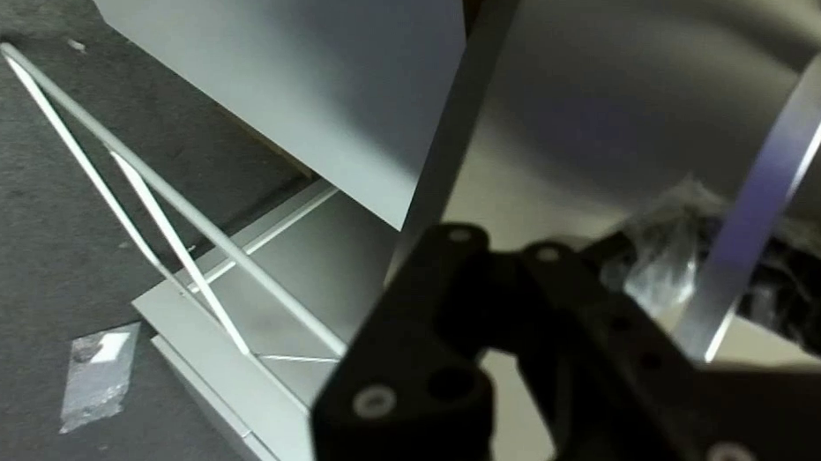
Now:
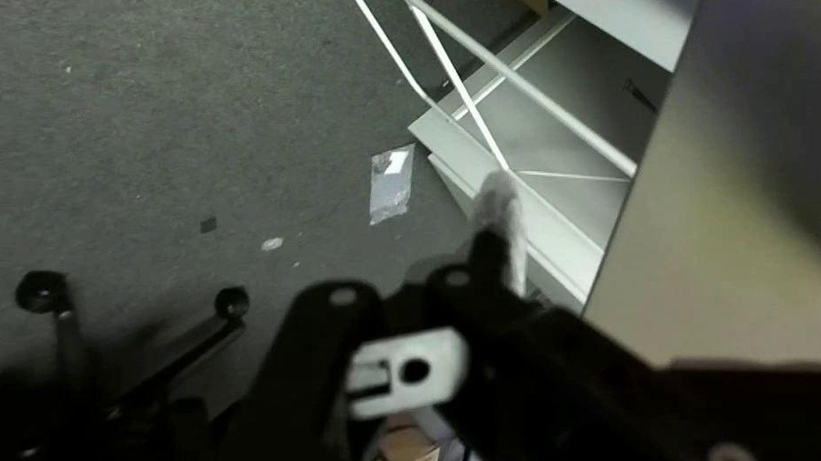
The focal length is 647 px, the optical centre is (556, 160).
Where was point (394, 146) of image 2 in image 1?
[109, 326]
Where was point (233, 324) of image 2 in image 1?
out of view
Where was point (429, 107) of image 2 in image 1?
[163, 277]
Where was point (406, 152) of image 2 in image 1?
[126, 334]
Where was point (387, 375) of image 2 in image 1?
on the gripper
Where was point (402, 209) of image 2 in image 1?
[113, 409]
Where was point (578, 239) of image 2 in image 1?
hidden
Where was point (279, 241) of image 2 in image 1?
out of view
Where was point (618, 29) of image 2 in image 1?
[364, 192]
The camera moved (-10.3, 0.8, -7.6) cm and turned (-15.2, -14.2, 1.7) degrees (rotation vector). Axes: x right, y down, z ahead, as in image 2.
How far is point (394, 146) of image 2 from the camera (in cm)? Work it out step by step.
Same point in image 1: (109, 326)
Lens distortion: small
With the camera's turn undone = (109, 326) rotated by (15.2, 14.2, -1.7) degrees = (326, 150)
Parallax in x = 326 - 394 = -68 px
Pixels from centre = 326 - 556 = -230 px
Depth = (focal length · move right - pixels from centre · move ahead) / parallax = (647 · (-10.3) - (-230) · (-7.6)) / (-68) = (-6664.1 - 1748) / (-68) = -8412.1 / (-68) = 123.7 cm
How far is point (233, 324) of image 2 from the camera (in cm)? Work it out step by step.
Same point in image 1: out of view, so can't triangulate
Depth ≈ 112.9 cm
